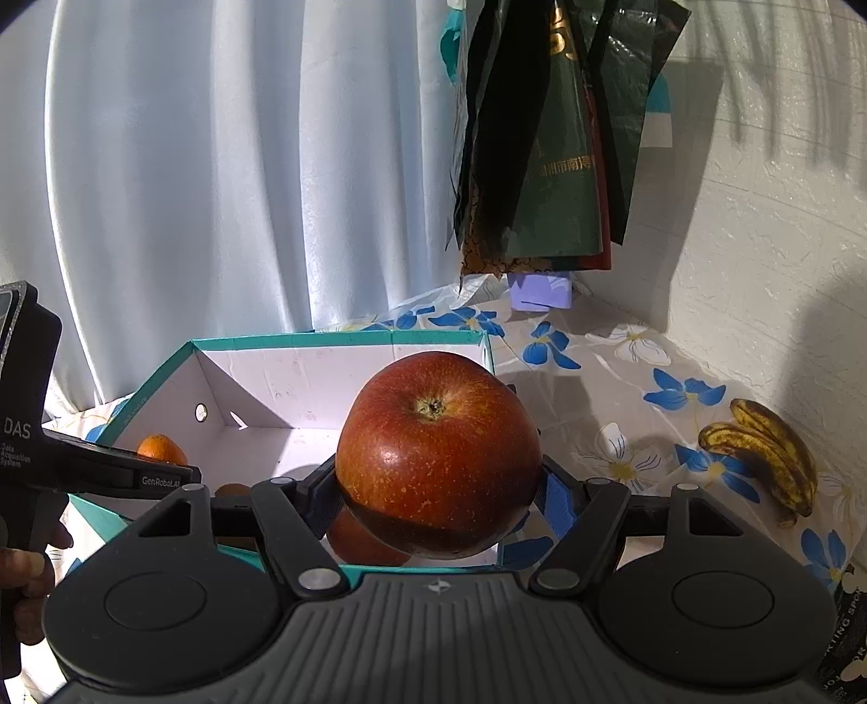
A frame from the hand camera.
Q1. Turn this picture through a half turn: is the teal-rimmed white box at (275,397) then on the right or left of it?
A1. right

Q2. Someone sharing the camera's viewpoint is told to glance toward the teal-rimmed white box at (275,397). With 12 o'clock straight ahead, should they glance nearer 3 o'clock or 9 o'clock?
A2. 9 o'clock

